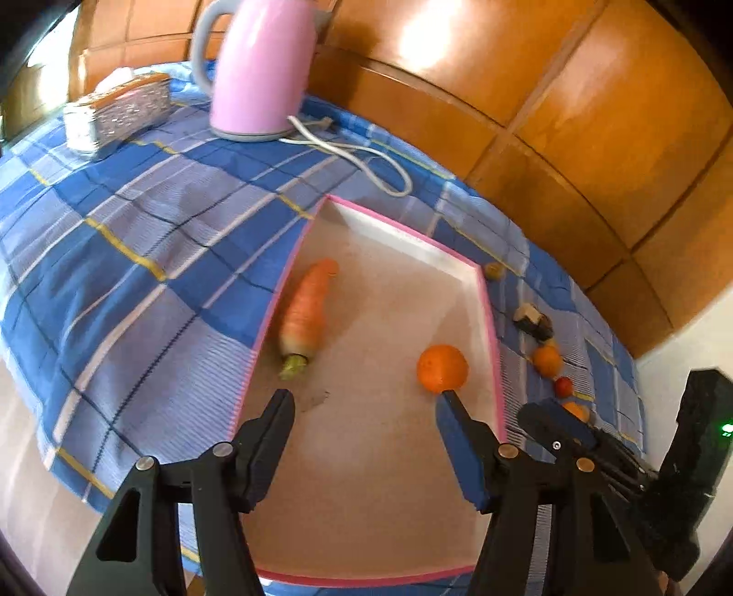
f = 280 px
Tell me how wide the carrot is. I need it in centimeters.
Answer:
2.6 cm
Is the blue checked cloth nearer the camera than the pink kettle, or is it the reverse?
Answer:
the blue checked cloth
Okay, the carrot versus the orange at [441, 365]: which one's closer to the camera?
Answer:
the carrot
